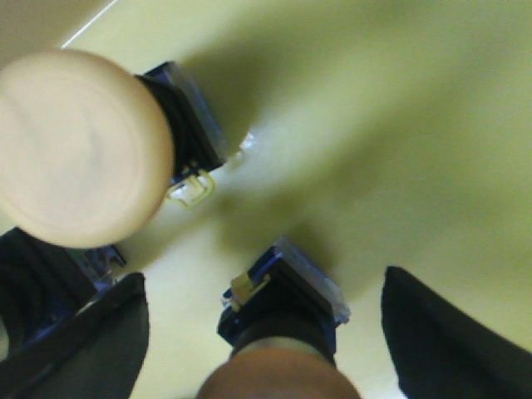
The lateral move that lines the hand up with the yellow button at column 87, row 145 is 1.4 inches left.
